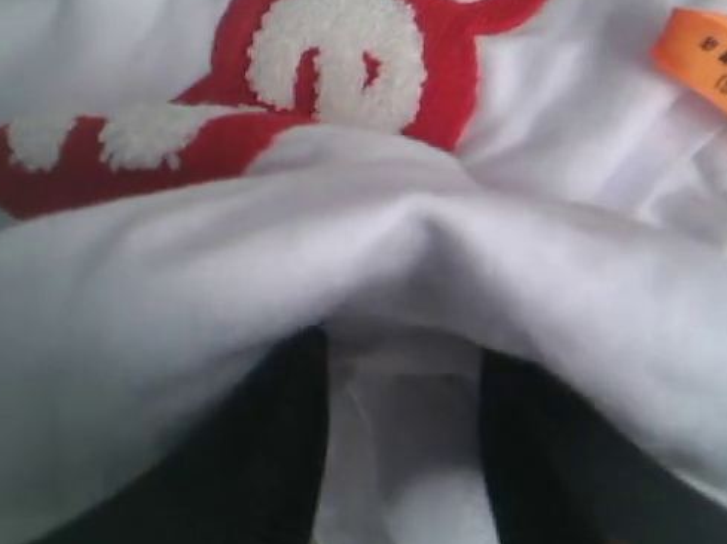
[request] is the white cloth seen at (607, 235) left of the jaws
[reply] Nope.
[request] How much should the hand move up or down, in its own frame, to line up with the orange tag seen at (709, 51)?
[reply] Go 4.5 cm up.
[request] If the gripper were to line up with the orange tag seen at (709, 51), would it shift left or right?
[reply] Easy: right.
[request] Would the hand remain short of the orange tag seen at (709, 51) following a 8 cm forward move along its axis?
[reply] Nope.
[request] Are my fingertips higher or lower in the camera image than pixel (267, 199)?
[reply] The fingertips are lower in the camera image.
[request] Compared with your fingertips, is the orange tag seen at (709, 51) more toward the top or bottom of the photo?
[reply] The orange tag seen at (709, 51) is closer to the top edge than the fingertips.
